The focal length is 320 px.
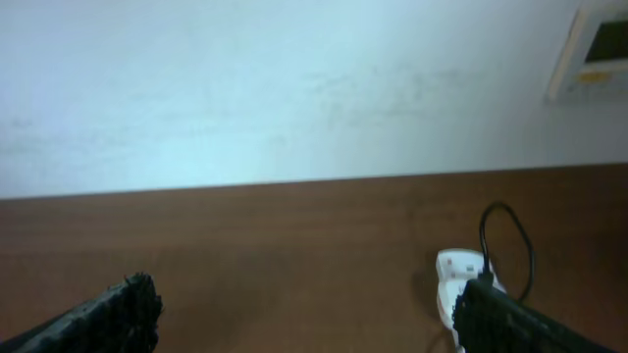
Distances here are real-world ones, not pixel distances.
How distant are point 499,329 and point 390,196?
1.596ft

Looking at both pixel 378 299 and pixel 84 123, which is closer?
pixel 378 299

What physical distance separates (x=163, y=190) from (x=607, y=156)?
2.676 ft

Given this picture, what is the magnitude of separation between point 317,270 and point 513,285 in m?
0.256

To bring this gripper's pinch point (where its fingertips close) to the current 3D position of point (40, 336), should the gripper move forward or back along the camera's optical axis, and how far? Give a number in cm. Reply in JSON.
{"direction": "back", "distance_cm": 3.6}

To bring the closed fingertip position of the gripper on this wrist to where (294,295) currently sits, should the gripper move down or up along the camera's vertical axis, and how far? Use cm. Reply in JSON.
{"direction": "down", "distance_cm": 12.8}

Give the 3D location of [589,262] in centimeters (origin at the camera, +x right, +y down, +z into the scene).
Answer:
(36.7, 11.5, 41.7)

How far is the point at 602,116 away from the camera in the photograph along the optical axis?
49.3 cm

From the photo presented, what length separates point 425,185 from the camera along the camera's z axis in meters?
0.562

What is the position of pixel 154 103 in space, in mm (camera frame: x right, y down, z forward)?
(-257, -118, 521)

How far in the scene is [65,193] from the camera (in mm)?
671

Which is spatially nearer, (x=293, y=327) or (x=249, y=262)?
(x=293, y=327)

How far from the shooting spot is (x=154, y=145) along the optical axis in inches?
22.68

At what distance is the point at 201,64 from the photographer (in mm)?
474

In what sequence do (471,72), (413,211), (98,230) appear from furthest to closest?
1. (98,230)
2. (413,211)
3. (471,72)

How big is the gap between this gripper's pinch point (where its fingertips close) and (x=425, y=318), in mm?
353

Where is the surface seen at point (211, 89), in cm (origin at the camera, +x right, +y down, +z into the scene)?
(-15.7, -13.5, 50.0)

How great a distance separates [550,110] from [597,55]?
91 mm

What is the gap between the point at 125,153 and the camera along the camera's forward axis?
592 millimetres

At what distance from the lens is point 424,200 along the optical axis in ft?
1.757

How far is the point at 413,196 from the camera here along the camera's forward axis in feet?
1.793

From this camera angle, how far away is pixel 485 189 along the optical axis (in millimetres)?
539

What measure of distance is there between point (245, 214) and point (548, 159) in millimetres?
538

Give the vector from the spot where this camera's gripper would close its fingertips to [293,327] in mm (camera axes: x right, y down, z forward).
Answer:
(-21, 156, 302)

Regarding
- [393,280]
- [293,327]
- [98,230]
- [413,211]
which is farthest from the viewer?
[98,230]

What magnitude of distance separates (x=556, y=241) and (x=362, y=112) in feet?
1.103

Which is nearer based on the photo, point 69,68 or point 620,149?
point 69,68
